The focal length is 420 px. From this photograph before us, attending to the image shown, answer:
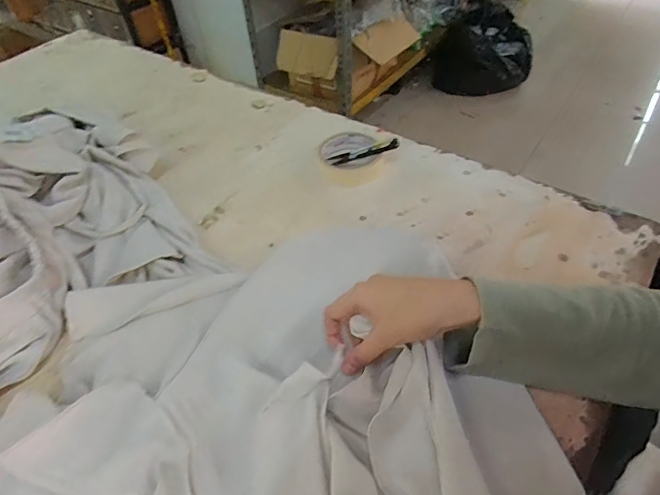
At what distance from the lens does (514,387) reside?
0.364 m

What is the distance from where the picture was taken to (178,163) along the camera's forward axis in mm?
608

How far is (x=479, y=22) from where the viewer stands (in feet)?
6.739

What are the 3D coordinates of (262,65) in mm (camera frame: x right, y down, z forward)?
(-289, -772, 1793)

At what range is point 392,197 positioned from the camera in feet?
1.752

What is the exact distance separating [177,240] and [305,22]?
133.5cm

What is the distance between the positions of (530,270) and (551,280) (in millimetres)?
22

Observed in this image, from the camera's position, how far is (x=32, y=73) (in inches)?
32.04

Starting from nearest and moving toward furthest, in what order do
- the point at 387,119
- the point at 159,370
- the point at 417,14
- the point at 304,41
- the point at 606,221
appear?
1. the point at 159,370
2. the point at 606,221
3. the point at 304,41
4. the point at 417,14
5. the point at 387,119

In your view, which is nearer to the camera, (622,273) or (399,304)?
(399,304)

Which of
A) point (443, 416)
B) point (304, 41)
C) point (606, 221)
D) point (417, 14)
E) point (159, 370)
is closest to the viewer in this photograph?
point (443, 416)

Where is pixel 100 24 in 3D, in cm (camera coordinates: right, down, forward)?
(-107.7, -104.9, 198.3)

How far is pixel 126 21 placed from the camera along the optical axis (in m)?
1.899

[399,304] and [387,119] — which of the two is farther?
[387,119]

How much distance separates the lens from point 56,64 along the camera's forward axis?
0.847m

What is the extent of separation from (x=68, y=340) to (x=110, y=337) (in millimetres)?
43

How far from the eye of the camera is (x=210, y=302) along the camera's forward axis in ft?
1.447

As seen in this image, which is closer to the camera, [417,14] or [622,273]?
[622,273]

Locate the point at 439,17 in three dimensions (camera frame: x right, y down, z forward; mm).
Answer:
(502, -1054, 1935)

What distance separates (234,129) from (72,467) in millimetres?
492

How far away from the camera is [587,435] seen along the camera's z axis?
33.9 cm

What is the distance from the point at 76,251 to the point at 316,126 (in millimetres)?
363

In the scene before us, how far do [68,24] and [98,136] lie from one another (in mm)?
2213
